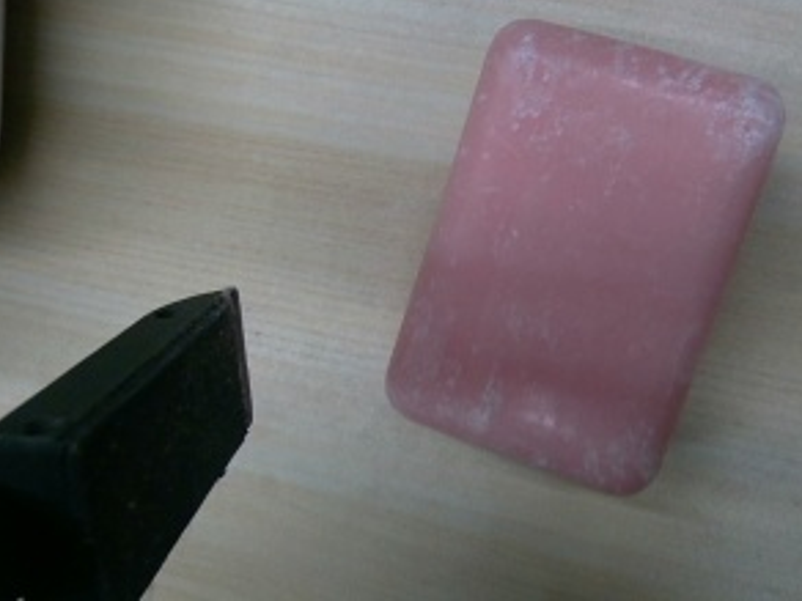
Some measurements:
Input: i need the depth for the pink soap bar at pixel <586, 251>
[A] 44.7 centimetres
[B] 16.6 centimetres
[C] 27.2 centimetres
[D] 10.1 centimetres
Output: D
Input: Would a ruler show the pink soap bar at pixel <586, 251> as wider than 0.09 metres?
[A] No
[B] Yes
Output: A
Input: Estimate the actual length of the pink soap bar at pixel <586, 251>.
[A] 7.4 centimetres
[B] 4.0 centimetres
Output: A
